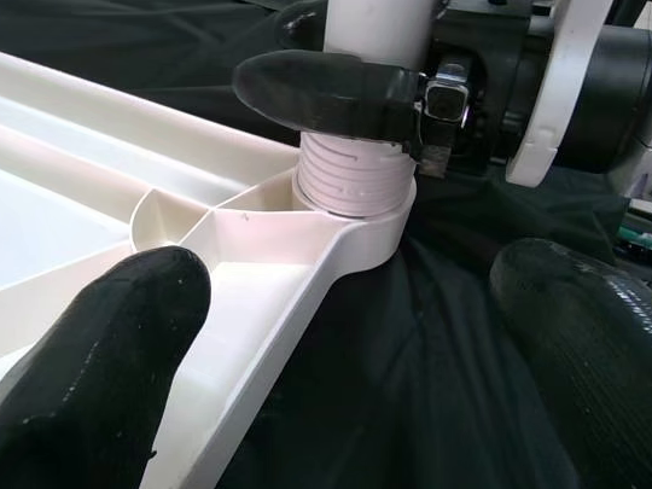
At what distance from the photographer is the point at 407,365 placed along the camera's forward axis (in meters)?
0.204

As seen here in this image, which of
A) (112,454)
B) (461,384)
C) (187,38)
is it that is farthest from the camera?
(187,38)

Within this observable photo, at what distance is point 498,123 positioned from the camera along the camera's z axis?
148 mm

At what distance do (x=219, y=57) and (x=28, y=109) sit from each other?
14.2 cm

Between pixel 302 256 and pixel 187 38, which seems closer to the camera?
pixel 302 256

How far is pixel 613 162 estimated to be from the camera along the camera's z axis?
15.4 centimetres

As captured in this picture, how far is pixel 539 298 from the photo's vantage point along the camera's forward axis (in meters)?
0.082

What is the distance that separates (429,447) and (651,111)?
0.131 m

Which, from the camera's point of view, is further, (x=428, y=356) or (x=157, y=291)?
(x=428, y=356)

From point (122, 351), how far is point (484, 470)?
153 mm

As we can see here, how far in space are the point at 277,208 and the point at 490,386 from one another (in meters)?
0.118

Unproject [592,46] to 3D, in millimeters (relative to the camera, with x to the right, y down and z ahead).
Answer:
(70, -53, 130)

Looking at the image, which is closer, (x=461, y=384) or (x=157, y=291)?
(x=157, y=291)

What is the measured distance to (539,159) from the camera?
149 mm

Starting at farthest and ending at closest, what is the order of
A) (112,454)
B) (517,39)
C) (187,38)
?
(187,38), (517,39), (112,454)

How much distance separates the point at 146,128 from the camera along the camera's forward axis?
0.838 ft

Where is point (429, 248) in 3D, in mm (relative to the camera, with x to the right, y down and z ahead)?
(51, 2, 248)

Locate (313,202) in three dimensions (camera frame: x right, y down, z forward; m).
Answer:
(-0.005, -0.018, 0.205)

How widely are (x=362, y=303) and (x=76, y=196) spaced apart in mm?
147

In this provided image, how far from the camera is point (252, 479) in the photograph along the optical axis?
16.8cm

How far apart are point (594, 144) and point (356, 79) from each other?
0.245ft

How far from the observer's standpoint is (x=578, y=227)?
256mm

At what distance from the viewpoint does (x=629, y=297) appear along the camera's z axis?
2.88 inches
